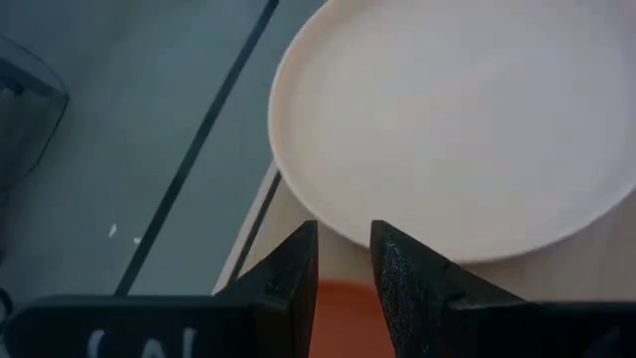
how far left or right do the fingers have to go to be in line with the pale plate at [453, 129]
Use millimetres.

65 mm right

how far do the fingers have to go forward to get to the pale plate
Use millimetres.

roughly 85 mm

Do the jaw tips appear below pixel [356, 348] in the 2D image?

no

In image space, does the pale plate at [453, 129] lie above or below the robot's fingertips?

above

